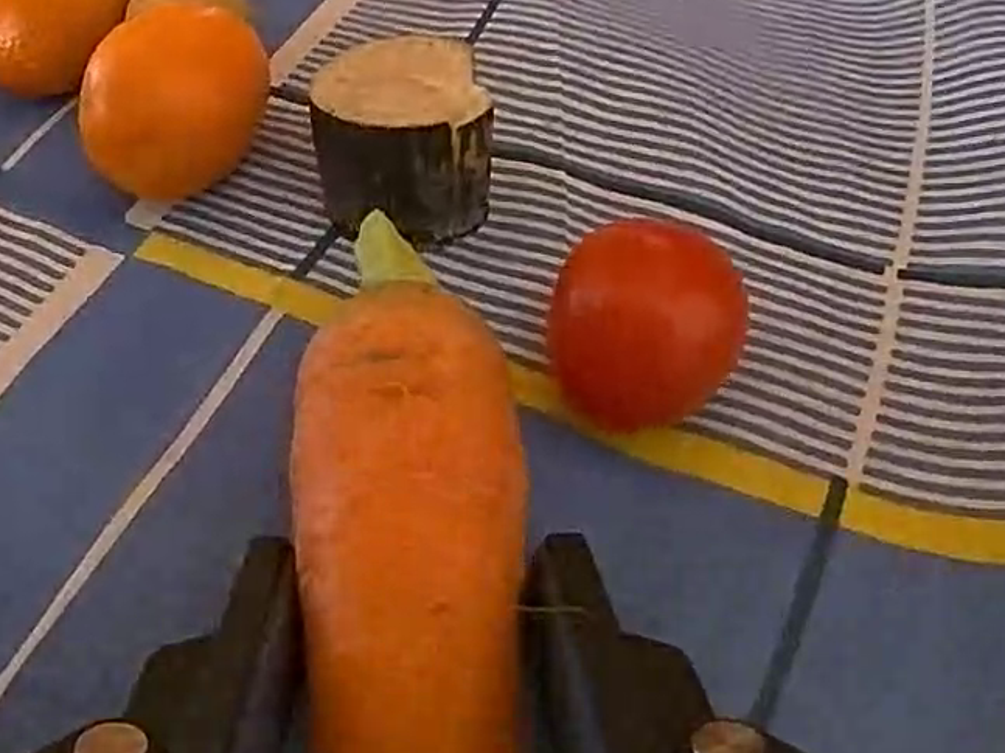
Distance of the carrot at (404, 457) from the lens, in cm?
10.8 centimeters
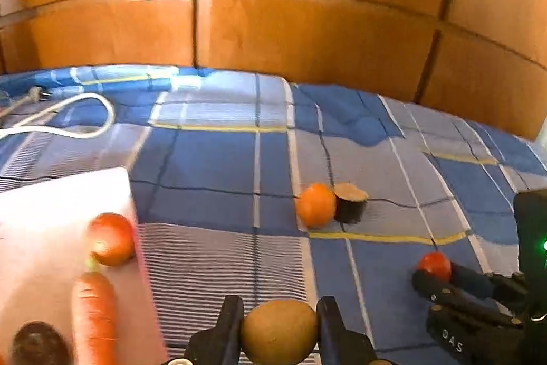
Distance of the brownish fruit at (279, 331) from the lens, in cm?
10.3 centimeters
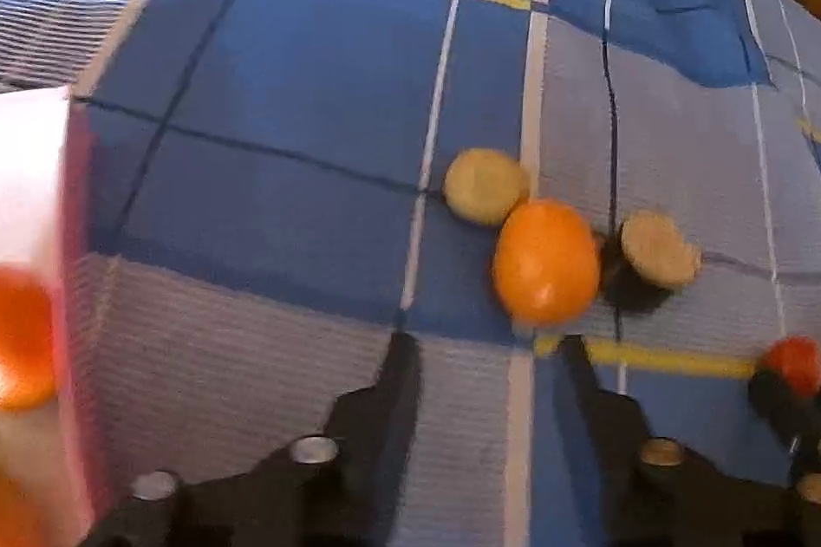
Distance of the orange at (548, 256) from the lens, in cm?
15.9 centimeters
